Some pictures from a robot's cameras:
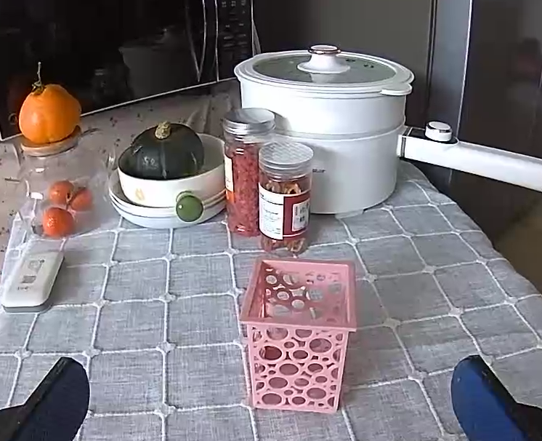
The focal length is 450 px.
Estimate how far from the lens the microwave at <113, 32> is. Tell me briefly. Approximately 59.5 cm.
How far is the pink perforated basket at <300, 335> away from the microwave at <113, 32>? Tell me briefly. Close to 52.9 cm.
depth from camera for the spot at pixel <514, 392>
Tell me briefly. 33.2 cm, roughly.
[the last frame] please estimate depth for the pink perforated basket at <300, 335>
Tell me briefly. 29.4 cm from the camera.
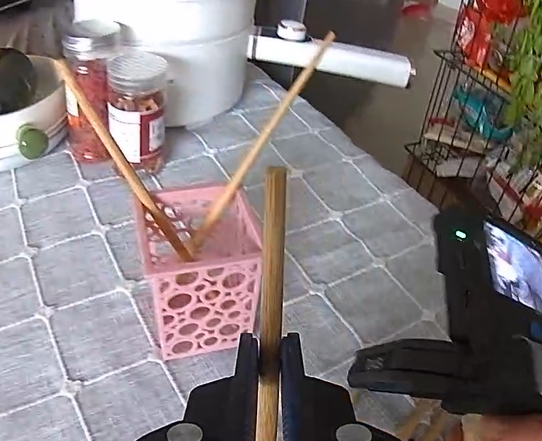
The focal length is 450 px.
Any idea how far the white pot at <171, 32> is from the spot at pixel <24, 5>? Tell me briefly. The distance is about 34.7 cm.
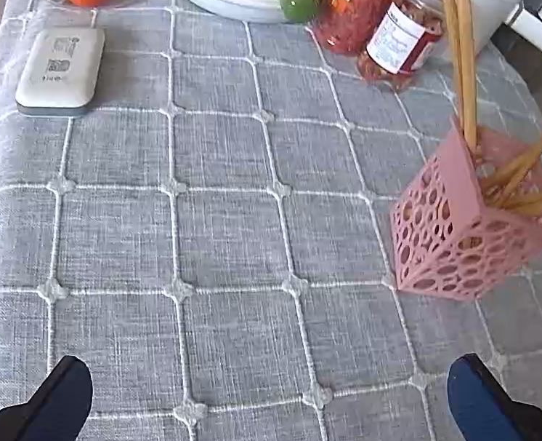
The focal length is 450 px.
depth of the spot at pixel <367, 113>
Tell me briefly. Looks like 38.5 cm.
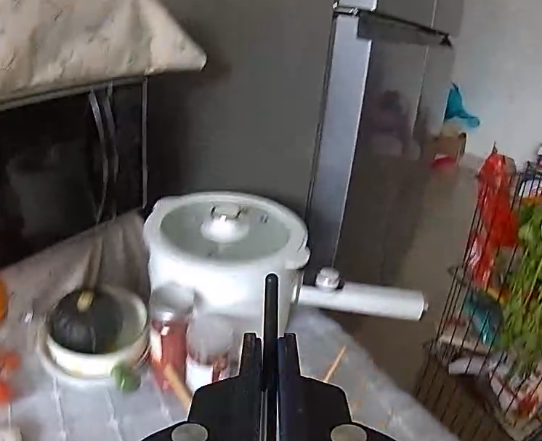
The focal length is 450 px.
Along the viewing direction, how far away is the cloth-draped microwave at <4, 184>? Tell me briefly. The cloth-draped microwave at <4, 184> sits about 54.9 cm away.
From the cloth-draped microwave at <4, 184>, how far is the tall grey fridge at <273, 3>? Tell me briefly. My estimate is 53.4 cm.
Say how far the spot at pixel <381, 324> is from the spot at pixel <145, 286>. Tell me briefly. ~70.3 cm
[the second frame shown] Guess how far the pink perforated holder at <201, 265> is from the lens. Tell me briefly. Roughly 25.3 cm from the viewpoint.
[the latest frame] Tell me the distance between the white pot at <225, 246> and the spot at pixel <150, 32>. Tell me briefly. About 35.7 cm.
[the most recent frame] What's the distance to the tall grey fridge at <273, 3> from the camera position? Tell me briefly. The tall grey fridge at <273, 3> sits about 73.2 cm away.
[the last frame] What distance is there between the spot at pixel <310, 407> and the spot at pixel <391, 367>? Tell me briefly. 108.9 cm or so.
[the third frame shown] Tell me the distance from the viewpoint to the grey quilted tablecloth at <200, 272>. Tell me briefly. I'd say 26.2 cm.
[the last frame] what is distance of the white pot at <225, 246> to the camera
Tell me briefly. The depth is 61.1 cm.
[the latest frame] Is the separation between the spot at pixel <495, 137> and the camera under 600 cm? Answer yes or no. Yes
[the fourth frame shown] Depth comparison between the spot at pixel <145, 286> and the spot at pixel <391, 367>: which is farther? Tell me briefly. The spot at pixel <391, 367>.
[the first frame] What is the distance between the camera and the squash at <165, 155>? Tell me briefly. Estimated at 54.4 cm.
